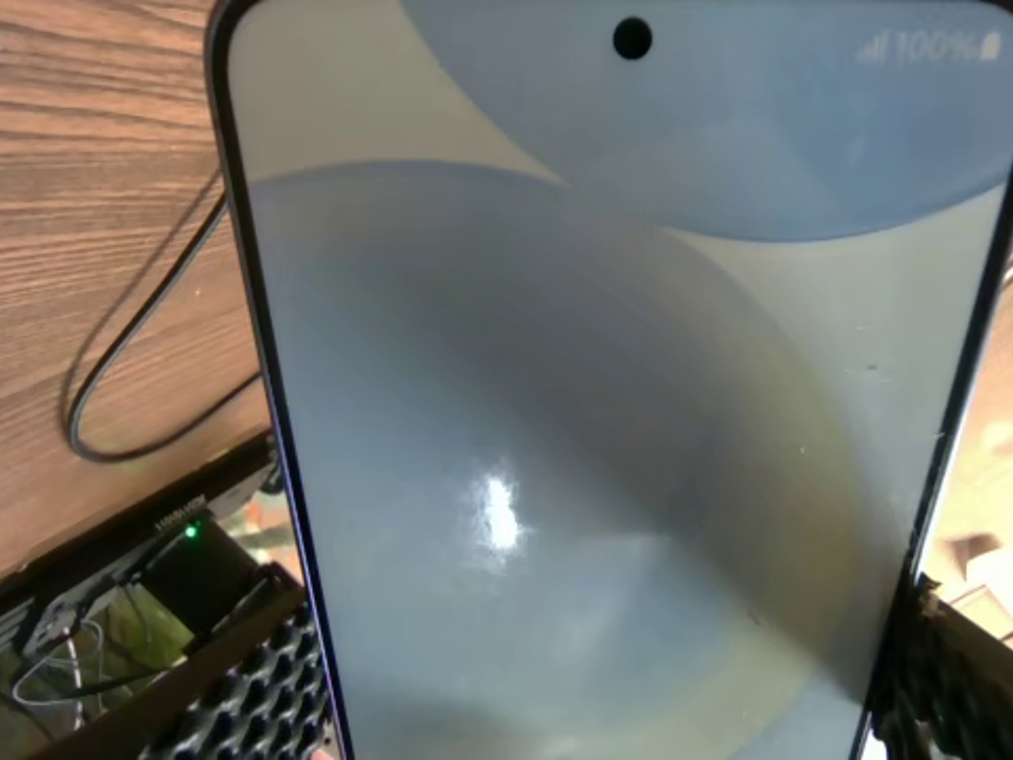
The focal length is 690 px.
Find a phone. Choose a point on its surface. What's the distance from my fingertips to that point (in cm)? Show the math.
Where the fingertips would meet: at (569, 624), depth ≈ 9.5 cm
Phone: at (627, 402), depth ≈ 7.5 cm
Forward = object depth - fingertip depth = 7.5 - 9.5 = -2.0 cm
Right of the fingertips ≈ 0.7 cm
Down from the fingertips ≈ -3.1 cm
Distance = sqrt(forward^2 + right^2 + down^2) = sqrt((-2.0)^2 + 0.7^2 + (-3.1)^2) = 3.8 cm
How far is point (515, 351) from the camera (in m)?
0.074
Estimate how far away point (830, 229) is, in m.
0.066
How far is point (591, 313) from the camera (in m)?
0.071
